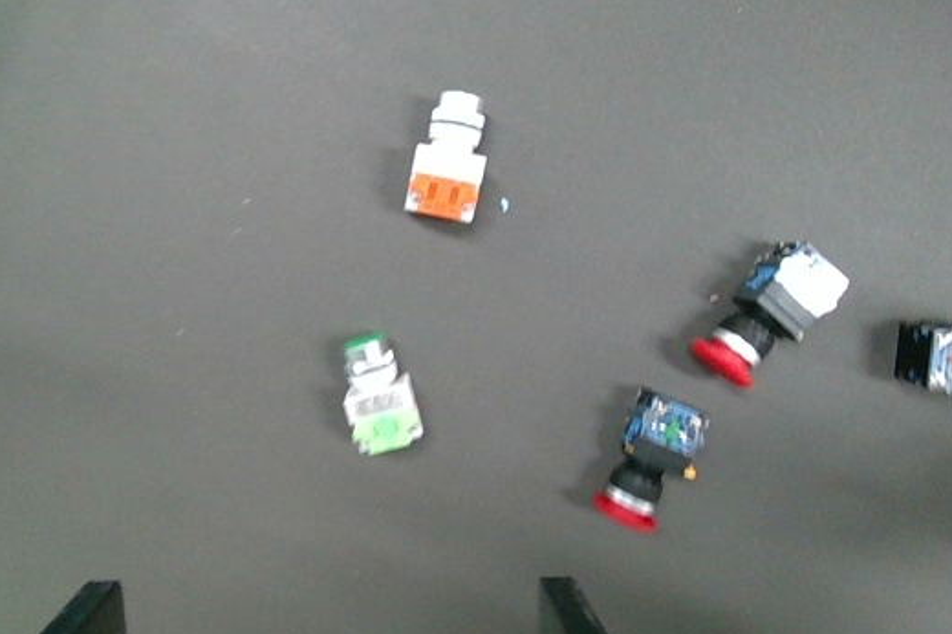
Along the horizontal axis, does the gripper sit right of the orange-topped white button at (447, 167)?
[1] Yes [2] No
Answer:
[2] No
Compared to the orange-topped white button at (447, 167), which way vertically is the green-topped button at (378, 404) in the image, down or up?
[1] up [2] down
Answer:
[2] down
